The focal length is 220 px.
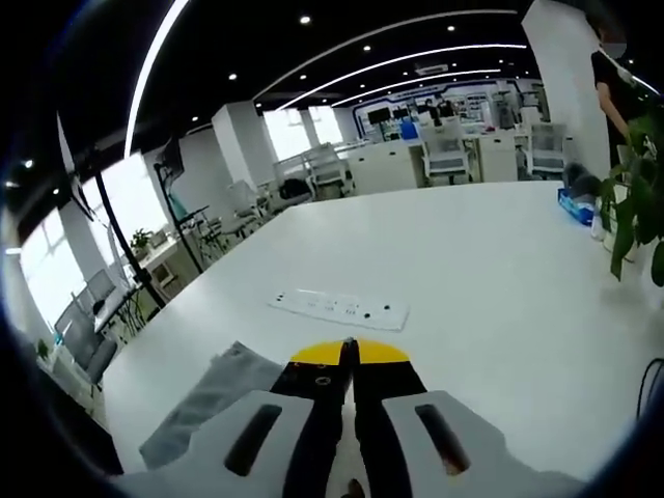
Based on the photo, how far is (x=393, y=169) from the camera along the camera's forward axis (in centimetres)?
238.5

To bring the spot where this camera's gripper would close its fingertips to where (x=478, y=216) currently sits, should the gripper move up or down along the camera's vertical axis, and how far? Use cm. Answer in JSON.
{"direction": "up", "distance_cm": 11.8}

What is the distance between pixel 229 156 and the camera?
12.769 feet

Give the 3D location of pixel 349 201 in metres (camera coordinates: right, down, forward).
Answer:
(0.022, -0.160, 0.875)

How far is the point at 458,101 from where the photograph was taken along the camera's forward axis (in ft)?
16.07

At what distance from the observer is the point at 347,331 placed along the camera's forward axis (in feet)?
1.02

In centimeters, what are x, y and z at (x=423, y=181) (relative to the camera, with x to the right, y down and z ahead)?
(100.3, -75.7, 255.7)

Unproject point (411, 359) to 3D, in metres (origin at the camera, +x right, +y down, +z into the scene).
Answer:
(0.084, 0.146, 0.236)

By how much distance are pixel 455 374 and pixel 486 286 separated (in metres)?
0.15

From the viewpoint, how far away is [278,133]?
5210mm

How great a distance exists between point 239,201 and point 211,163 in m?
2.09

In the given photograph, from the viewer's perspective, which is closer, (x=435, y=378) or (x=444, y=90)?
(x=435, y=378)

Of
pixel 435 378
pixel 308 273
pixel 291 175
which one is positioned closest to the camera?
pixel 435 378

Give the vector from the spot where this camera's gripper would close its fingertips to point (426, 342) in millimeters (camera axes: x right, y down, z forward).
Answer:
(96, 76, 121)

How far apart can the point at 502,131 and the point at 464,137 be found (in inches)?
20.38

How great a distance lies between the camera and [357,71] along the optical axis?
3949 millimetres

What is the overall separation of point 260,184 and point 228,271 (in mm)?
3891

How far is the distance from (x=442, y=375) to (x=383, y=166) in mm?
2478

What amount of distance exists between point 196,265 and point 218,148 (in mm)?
3945

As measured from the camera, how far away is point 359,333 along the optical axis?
0.984ft

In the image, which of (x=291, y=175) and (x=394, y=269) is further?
(x=291, y=175)

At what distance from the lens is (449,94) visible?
5.00m

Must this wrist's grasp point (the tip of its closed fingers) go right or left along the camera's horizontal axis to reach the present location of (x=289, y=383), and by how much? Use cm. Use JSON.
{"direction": "left", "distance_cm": 3.0}

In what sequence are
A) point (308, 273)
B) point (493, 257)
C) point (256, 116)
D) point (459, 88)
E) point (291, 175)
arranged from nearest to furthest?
point (493, 257) < point (308, 273) < point (291, 175) < point (256, 116) < point (459, 88)

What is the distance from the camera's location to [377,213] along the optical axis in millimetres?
681

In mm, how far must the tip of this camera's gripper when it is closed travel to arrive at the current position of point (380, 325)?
191

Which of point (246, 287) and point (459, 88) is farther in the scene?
point (459, 88)
